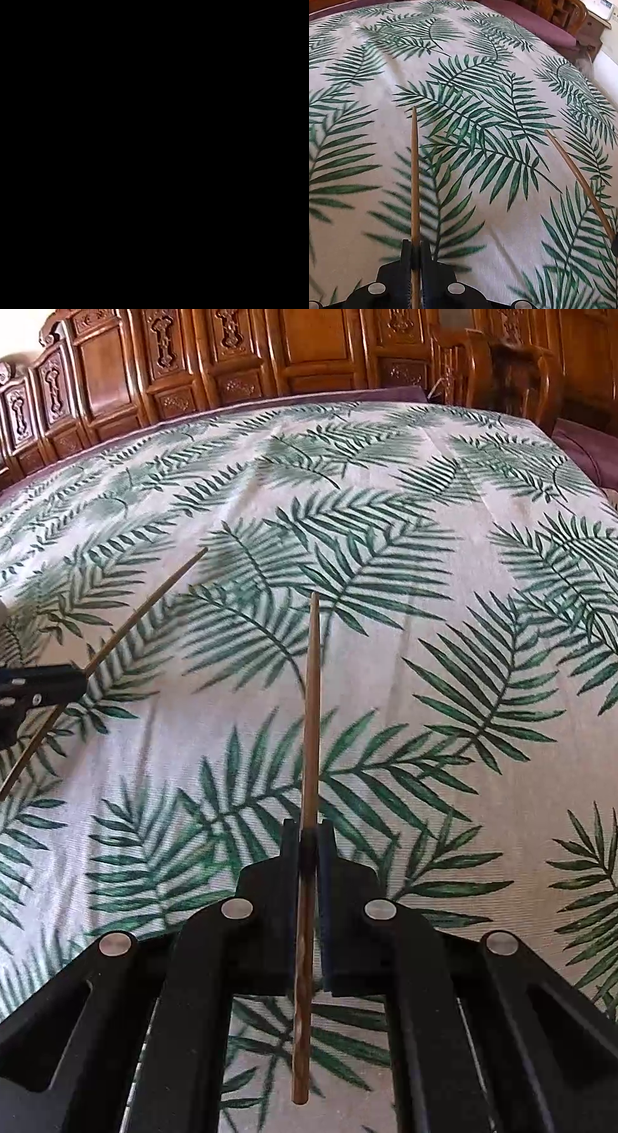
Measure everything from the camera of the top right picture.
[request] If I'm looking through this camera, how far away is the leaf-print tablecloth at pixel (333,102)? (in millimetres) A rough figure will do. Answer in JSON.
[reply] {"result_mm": 187}
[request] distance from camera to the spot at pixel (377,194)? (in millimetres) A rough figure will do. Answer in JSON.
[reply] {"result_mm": 142}
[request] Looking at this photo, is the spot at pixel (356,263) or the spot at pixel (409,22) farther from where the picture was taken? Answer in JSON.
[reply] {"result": "spot at pixel (409,22)"}
